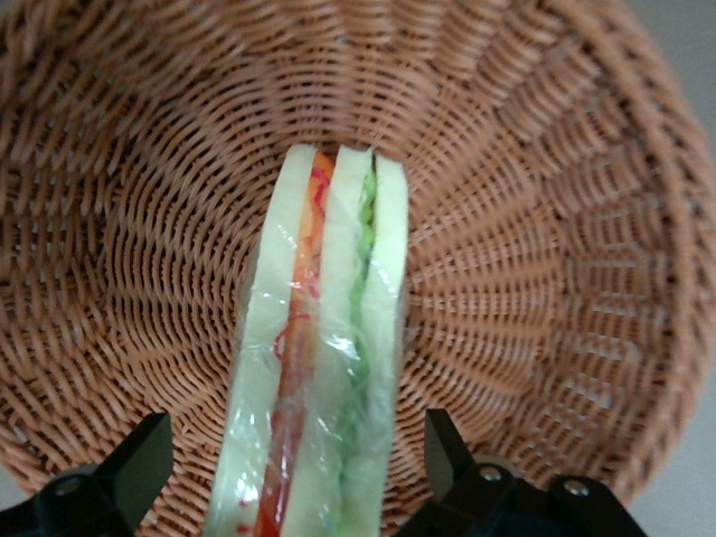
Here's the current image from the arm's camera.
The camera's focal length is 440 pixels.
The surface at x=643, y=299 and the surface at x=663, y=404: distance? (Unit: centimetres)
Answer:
4.0 cm
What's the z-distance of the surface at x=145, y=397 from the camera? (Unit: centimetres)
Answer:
21.9 cm
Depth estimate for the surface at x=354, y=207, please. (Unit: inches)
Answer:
6.0 in
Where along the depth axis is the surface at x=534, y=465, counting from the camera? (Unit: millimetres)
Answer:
198 mm
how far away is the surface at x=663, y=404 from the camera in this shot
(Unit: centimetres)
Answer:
16.1 cm
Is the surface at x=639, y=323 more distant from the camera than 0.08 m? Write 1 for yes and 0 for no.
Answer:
1
